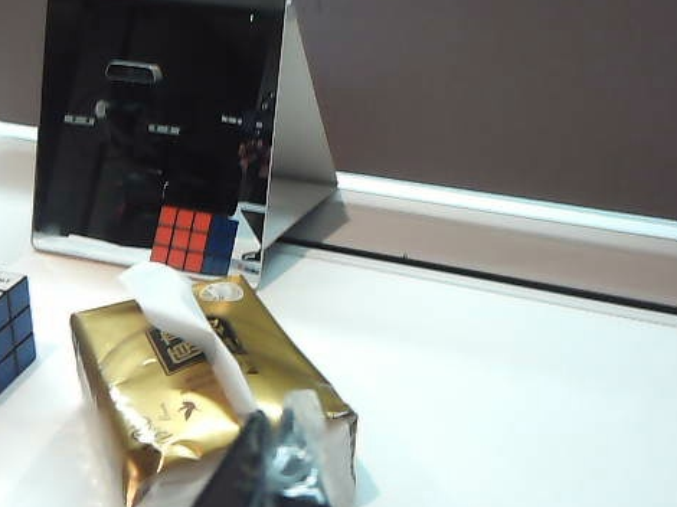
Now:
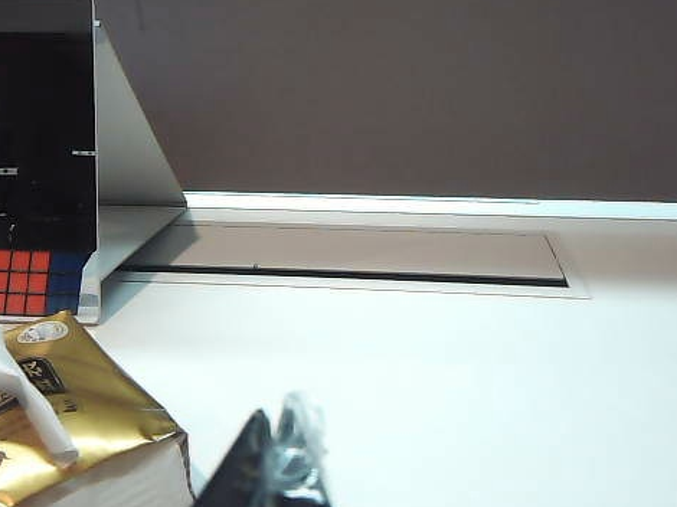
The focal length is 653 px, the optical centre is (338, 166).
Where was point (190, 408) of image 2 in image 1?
[344, 387]
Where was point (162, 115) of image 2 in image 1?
[325, 95]
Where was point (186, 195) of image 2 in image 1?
[338, 175]
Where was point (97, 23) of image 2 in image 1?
[289, 2]
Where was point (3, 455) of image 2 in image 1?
[193, 406]
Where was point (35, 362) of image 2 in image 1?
[217, 320]
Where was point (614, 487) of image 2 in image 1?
out of view
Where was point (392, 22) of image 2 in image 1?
[577, 21]
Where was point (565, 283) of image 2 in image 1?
out of view
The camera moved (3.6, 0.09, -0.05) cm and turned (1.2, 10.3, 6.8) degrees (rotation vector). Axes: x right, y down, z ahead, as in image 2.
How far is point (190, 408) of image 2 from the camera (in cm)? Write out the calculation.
In image 1: (344, 387)
Lens distortion: small
Corrected for the turn = (344, 387) rotated by (-1.2, -10.3, -6.8) degrees = (253, 410)
Parallax in x = 253 - 190 = 63 px
Pixels from centre = 253 - 338 = -85 px
Depth = (focal length · move right - pixels from centre · move ahead) / parallax = (653 · 3.6 - (-85) · (-0.05)) / 63 = (2350.8 - 4.25) / 63 = 2346.55 / 63 = 37.2 cm
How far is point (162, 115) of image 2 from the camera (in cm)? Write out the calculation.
In image 1: (325, 95)
Lens distortion: small
Corrected for the turn = (325, 95) rotated by (-1.2, -10.3, -6.8) degrees = (199, 117)
Parallax in x = 199 - 162 = 37 px
Pixels from centre = 199 - 338 = -139 px
Depth = (focal length · move right - pixels from centre · move ahead) / parallax = (653 · 3.6 - (-139) · (-0.05)) / 37 = (2350.8 - 6.95) / 37 = 2343.85 / 37 = 63.3 cm
